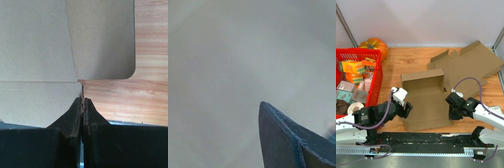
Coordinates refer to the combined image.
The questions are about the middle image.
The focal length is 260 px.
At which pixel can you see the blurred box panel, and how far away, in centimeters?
[222,62], 35.8 centimeters

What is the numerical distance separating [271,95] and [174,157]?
14.9 cm

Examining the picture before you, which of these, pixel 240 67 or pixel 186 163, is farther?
pixel 240 67

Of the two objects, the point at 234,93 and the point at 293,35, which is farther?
the point at 293,35

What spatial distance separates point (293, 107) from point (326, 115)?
0.141 ft

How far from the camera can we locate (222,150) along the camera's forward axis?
32.9cm

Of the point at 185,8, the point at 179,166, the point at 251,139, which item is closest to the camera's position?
the point at 179,166

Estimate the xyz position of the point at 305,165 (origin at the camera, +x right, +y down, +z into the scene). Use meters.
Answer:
(0.016, 0.025, 0.083)

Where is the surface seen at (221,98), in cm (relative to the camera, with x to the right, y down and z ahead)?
(-4.2, 1.9, 34.5)

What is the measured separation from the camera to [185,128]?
32.6 centimetres

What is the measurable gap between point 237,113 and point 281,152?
0.240m

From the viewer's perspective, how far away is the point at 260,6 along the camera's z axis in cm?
39.0

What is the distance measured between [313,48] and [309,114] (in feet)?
0.318

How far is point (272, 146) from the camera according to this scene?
12.1cm

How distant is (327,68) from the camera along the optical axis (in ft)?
1.249

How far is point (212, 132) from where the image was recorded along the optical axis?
33.2 cm

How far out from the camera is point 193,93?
1.114ft

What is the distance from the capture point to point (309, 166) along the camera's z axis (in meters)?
0.079
